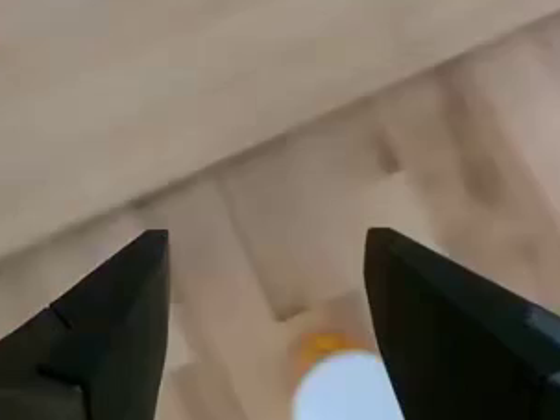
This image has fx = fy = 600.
What's the length of the vector from pixel [231, 232] to the orange bottle near [348, 404]?
0.101m.
Pixel [244, 350]: how much farther than the orange bottle near [348, 404]?
0.063m.
Depth reading at pixel [557, 274]?
0.312m.
So how far away from us is pixel [344, 126] in this picture?
0.305m.
